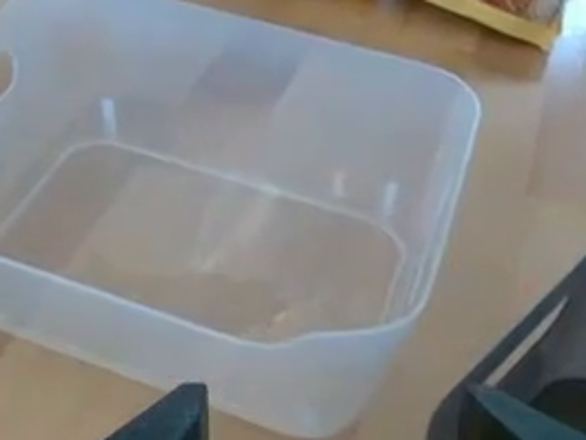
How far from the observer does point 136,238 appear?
328 millimetres

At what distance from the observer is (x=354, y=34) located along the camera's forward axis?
1.495 ft

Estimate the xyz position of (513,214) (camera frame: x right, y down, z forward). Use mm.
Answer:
(108, -2, 359)

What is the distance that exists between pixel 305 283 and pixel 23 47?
159mm

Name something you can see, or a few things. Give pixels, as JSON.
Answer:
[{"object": "clear tray", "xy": [211, 232]}]

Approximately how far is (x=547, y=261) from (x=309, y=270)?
113 millimetres

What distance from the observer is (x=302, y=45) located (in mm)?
301

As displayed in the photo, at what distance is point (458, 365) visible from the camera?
29.8 centimetres

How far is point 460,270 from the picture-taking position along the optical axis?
33.2 centimetres

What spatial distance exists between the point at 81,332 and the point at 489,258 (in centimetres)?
18.7

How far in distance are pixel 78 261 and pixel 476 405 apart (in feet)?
0.820

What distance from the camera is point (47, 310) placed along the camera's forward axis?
263mm

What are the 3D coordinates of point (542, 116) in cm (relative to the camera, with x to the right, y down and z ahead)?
(13.9, -5.7, 41.5)

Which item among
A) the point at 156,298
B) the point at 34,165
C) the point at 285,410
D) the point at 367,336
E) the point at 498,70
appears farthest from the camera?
the point at 498,70

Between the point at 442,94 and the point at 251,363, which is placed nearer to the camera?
the point at 251,363

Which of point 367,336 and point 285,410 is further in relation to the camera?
point 285,410

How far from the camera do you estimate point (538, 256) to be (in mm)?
342

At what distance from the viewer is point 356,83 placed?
30.6 centimetres
